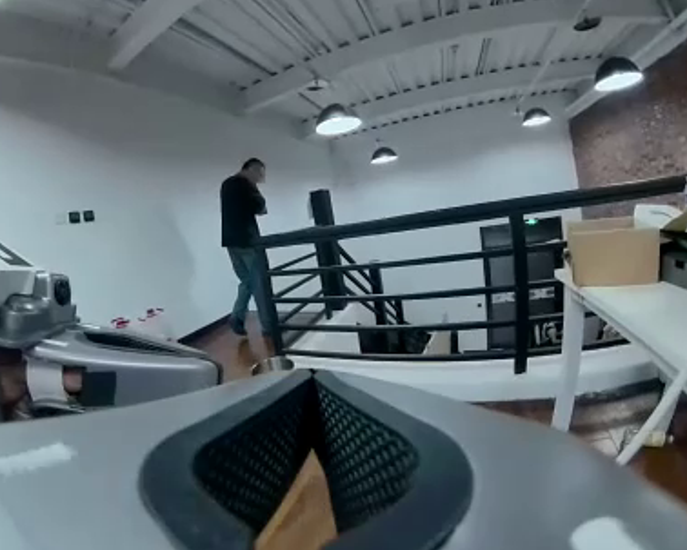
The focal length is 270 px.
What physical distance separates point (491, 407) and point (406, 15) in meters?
3.46

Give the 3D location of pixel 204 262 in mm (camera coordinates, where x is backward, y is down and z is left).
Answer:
(-2757, -113, 1505)

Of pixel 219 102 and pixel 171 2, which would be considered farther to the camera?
pixel 219 102

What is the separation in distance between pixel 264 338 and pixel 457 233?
513.4 centimetres

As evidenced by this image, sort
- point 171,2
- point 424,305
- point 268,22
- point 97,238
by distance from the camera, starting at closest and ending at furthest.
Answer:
point 171,2, point 97,238, point 268,22, point 424,305

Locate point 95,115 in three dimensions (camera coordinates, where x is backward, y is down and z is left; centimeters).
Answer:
(-151.6, -128.3, 207.1)

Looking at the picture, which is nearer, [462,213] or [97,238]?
[462,213]

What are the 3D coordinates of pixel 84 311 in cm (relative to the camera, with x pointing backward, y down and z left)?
(-160.4, 34.9, 196.5)

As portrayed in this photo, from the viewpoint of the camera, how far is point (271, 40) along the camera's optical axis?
2209 millimetres

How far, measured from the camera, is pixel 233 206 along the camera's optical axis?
2515 mm

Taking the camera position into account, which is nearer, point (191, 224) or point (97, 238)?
point (97, 238)

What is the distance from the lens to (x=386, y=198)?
6.39 meters

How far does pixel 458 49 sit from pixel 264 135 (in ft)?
10.13

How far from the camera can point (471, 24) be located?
203.9 centimetres

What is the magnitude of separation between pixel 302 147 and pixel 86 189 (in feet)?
12.83

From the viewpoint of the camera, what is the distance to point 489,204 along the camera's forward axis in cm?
116.6

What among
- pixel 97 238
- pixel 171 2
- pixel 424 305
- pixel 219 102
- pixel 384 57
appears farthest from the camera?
pixel 424 305

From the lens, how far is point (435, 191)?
601.5 centimetres

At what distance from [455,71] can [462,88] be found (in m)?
0.38

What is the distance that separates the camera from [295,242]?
1557 millimetres

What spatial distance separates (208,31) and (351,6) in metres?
1.43

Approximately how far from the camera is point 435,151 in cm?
577.2

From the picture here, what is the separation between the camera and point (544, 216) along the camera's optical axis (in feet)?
18.40
